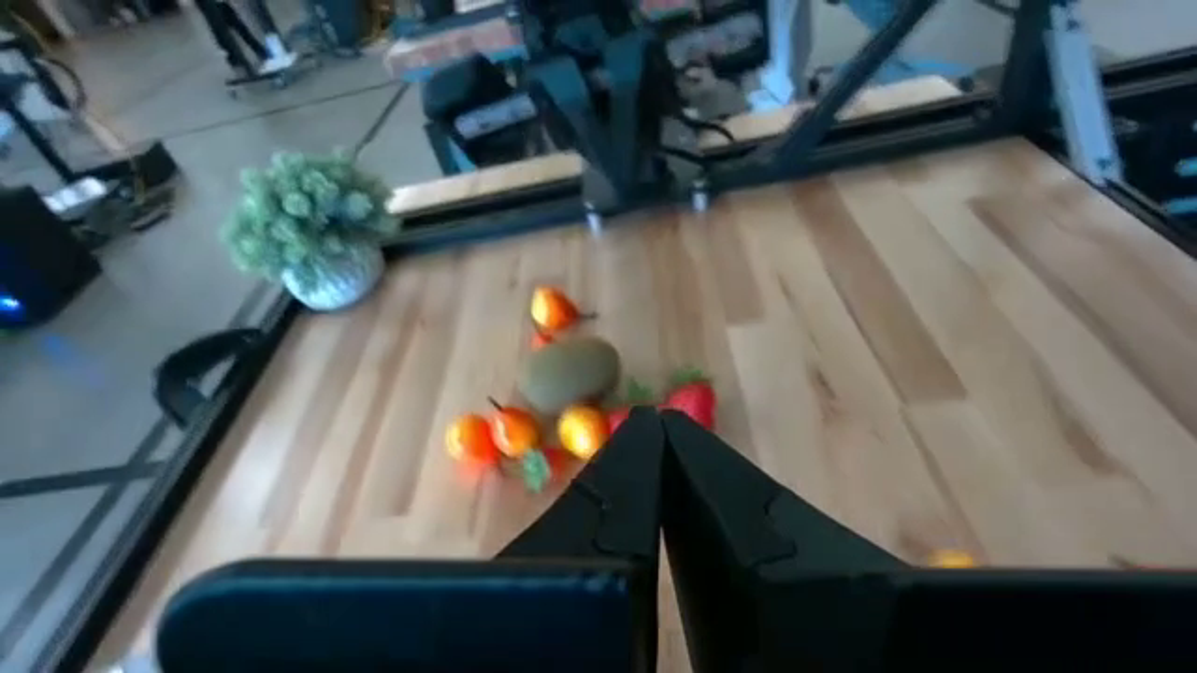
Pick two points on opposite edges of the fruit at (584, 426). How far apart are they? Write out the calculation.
Actual size ≈ 3.2 cm
Edges: (563, 447), (599, 412)
Size in pixels = √((599 - 563)² + (447 - 412)²) = 50 px
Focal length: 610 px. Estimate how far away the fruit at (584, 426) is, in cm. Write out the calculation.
Depth = focal length × actual size / size in pixels = 610 × 3.2 / 50 = 39.0 cm
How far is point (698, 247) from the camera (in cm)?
55.9
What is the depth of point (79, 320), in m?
2.826
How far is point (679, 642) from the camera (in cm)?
29.9
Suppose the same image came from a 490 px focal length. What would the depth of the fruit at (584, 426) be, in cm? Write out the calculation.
Depth = focal length × actual size / size in pixels = 490 × 3.2 / 50 = 31.4 cm
